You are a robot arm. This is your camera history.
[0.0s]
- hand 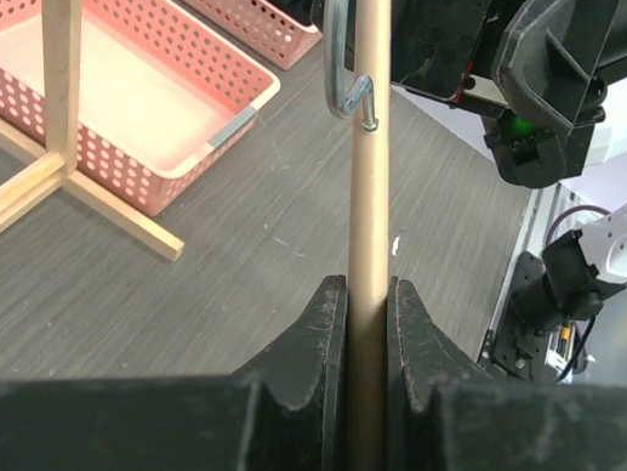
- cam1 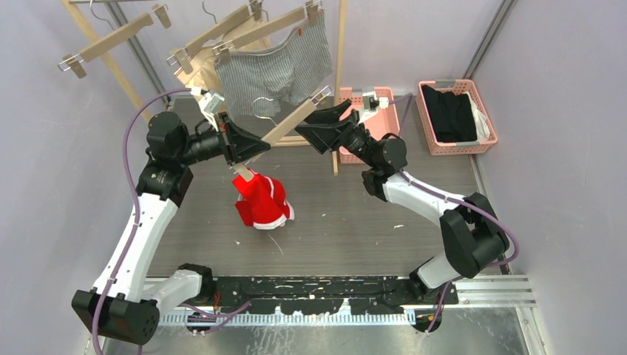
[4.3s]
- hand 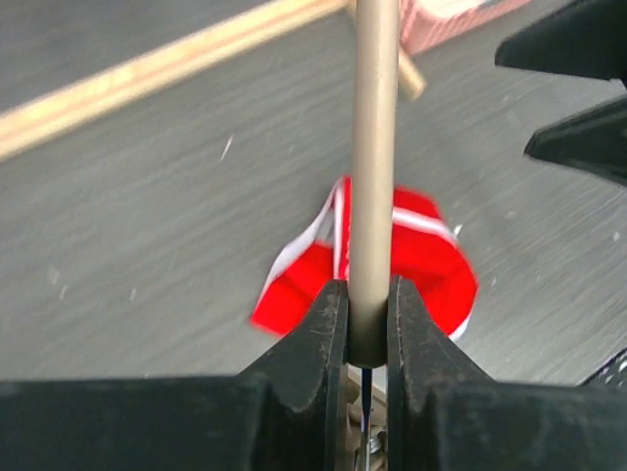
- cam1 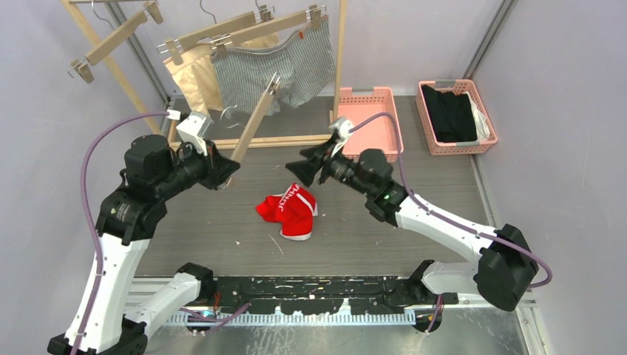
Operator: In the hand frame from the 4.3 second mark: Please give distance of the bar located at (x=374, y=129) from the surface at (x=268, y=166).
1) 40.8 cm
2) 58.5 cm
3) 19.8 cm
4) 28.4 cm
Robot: 1
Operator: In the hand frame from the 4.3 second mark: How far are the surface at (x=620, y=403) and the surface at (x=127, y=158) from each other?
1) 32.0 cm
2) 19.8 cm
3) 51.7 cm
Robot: 3
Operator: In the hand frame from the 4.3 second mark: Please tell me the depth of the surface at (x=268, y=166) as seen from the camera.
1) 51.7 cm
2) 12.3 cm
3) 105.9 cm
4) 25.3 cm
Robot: 1
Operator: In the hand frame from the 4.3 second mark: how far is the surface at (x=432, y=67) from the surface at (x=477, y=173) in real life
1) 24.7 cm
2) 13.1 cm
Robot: 2
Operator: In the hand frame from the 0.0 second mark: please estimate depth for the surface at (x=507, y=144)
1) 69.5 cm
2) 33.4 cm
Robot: 2
